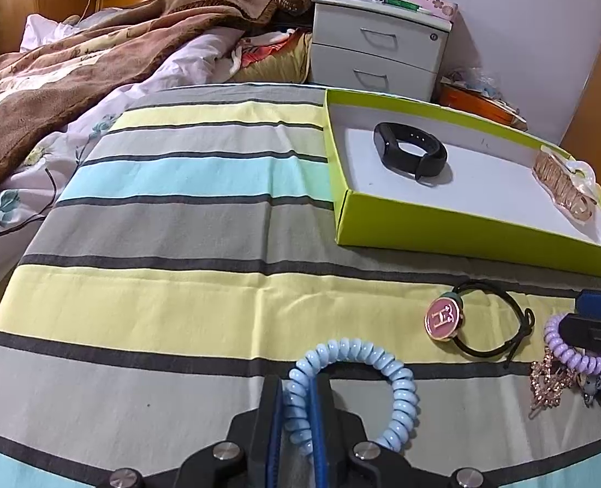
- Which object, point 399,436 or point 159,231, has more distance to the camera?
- Point 159,231.
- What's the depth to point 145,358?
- Approx. 12.2 centimetres.
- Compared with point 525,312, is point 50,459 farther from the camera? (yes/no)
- No.
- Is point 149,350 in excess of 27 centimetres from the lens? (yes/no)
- No.
